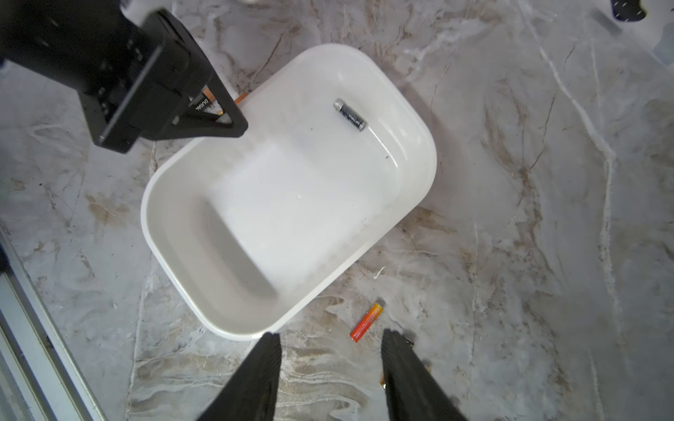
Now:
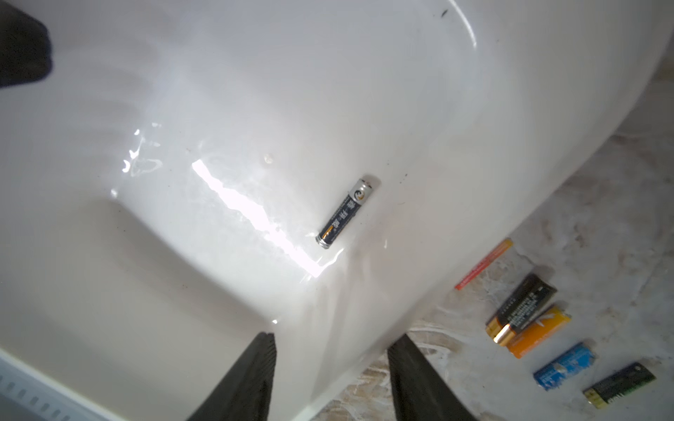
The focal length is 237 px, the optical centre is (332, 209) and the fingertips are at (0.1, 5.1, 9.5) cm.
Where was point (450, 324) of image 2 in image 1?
[357, 377]
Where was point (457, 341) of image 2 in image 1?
[363, 394]
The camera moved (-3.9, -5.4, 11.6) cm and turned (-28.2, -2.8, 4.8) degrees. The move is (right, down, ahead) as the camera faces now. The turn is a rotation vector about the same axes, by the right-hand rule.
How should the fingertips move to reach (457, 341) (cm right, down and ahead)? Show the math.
Match in image 1: (363, 394)
Lens distortion: small
Corrected for the turn = (363, 394) rotated by (28.2, 2.8, -4.8) degrees = (376, 248)
Parallax in y = 248 - 341 = -93 px
Pixels from centre = 248 - 209 = 39 px
Depth = (focal length · move down - pixels from centre · move ahead) / parallax = (237 · (-5.4) - 39 · 11.6) / (-93) = (-1279.8 - 452.4) / (-93) = -1732.2 / (-93) = 18.6 cm
Right of the camera ≈ 9.9 cm
Down from the camera ≈ 9.8 cm
Offset = (right, down, depth) - fingertips = (9.9, 9.8, 18.6) - (0.1, 5.1, 9.5) = (9.8, 4.7, 9.1) cm
Is that point where the fingertips would close? no
